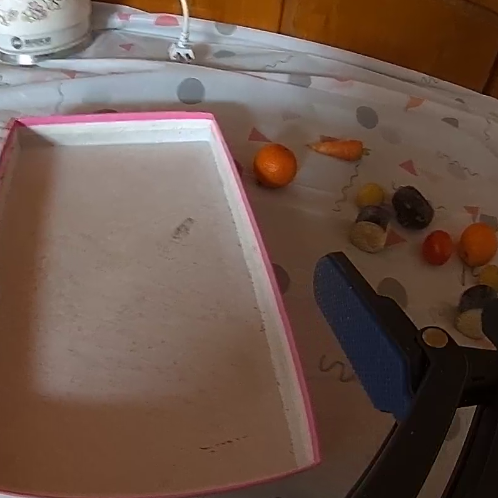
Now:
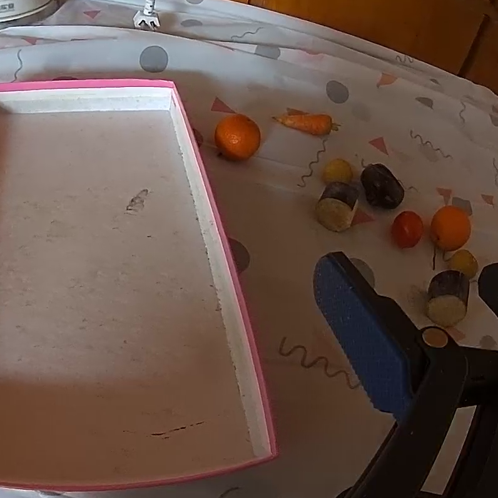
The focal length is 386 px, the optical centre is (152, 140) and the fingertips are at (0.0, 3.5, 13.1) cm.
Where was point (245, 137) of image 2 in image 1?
[282, 165]
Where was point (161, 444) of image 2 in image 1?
[208, 457]
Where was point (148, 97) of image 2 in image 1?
[189, 129]
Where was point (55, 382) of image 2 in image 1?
[106, 401]
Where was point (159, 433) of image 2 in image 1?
[206, 447]
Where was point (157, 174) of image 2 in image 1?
[200, 203]
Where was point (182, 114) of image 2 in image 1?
[222, 145]
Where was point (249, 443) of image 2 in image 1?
[292, 454]
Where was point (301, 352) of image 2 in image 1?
[339, 367]
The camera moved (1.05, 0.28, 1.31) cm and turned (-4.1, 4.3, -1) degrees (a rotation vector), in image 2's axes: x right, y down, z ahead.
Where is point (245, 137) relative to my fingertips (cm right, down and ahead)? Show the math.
Match in image 1: (282, 165)
Lens distortion: small
With the camera's turn undone = (282, 165) rotated by (4.1, -4.3, 1) degrees = (250, 139)
Parallax in x = 250 - 245 = 5 px, too small to triangulate
Depth ≈ 30.0 cm
Right of the camera ≈ 7.4 cm
Down from the camera ≈ -0.2 cm
Offset = (right, down, depth) - fingertips = (7.4, -0.2, 30.0) - (0.0, 3.5, 13.1) = (7.4, -3.7, 16.9) cm
Would closing now pinch that exact spot? no
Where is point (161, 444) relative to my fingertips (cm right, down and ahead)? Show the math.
Match in image 1: (208, 457)
Lens distortion: too large to triangulate
Depth ≈ 14.8 cm
Right of the camera ≈ 0.4 cm
Down from the camera ≈ 15.2 cm
Offset = (right, down, depth) - fingertips = (0.4, 15.2, 14.8) - (0.0, 3.5, 13.1) = (0.4, 11.7, 1.7) cm
Would closing now pinch that exact spot? no
